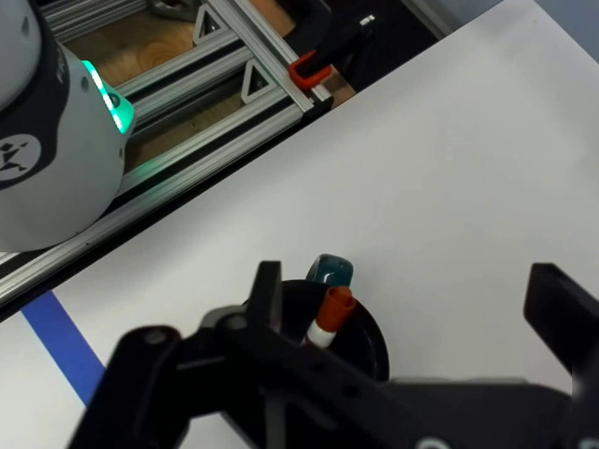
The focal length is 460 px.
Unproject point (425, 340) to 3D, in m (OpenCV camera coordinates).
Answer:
(0.106, 0.098, 0.383)

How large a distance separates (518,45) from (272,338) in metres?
0.531

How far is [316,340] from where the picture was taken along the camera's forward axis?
27.6 centimetres

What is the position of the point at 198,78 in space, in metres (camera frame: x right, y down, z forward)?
(-0.092, -0.134, 0.424)

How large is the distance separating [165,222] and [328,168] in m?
0.152

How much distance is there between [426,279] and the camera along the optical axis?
40.2cm

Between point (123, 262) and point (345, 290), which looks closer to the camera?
point (345, 290)

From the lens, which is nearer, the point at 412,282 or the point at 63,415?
the point at 63,415

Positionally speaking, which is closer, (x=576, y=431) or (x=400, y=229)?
(x=576, y=431)

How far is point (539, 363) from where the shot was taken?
0.392 metres

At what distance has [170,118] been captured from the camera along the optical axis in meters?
0.433

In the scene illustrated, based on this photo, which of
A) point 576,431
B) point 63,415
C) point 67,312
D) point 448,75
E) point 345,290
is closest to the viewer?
point 576,431

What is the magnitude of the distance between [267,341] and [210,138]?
1.067ft

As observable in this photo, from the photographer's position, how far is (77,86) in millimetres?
301

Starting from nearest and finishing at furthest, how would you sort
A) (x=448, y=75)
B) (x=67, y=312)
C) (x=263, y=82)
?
(x=67, y=312) < (x=263, y=82) < (x=448, y=75)

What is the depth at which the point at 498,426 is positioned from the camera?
8.3 cm

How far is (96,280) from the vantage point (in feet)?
1.174

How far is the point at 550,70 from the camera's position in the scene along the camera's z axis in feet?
1.665

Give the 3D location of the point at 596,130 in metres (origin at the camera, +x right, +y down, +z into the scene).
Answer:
(0.325, -0.103, 0.490)

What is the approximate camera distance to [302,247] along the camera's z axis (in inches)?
15.46

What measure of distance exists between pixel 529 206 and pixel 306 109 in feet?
0.783

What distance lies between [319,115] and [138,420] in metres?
0.395

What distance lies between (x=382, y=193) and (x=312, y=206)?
68 mm
